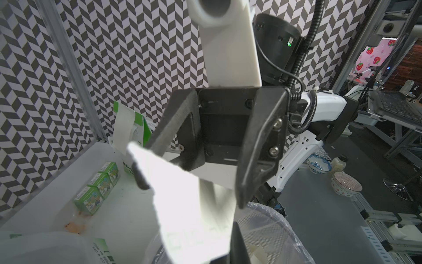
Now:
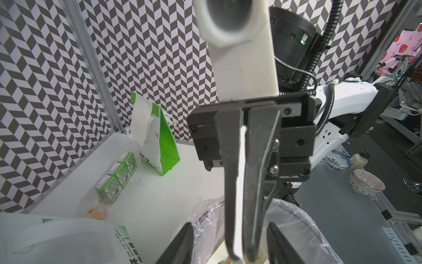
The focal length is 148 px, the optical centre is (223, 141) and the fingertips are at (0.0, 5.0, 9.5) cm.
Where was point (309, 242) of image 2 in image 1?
[285, 243]
